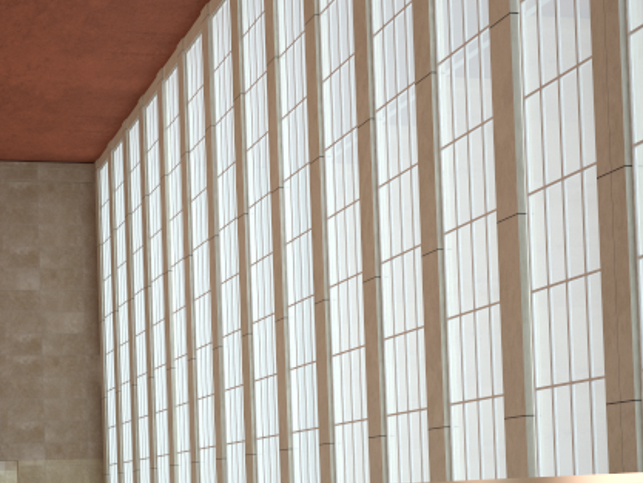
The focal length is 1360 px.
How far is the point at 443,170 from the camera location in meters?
27.8

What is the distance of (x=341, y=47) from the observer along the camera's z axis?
33479 millimetres

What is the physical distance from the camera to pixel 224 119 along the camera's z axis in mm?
43141

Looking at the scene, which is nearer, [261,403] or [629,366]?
[629,366]

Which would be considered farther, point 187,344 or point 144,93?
point 144,93

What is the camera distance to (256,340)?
39.4 metres

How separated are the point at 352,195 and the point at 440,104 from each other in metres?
4.97

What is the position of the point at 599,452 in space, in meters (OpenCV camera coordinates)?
(4.37, 3.34, 21.85)

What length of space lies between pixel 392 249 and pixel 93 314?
34.6m

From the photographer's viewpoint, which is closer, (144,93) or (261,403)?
(261,403)

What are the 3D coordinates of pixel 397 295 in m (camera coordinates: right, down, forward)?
(1.61, 1.17, 29.78)

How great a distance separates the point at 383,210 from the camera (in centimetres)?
3070

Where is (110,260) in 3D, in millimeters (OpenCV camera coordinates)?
(-9356, 759, 60684)

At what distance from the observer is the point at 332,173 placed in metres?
33.8

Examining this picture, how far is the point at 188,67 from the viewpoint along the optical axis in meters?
47.5

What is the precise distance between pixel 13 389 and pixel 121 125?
12883mm

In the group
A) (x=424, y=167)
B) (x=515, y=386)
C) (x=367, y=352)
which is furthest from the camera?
(x=367, y=352)

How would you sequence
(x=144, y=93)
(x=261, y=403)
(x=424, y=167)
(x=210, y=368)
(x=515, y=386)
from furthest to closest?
(x=144, y=93) > (x=210, y=368) > (x=261, y=403) > (x=424, y=167) > (x=515, y=386)

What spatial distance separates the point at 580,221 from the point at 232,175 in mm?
20669

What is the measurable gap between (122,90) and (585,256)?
33.3 metres

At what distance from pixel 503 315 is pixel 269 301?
14.4 meters

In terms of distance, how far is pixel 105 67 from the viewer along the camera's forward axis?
50267 mm

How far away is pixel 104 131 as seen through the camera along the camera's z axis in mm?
58601
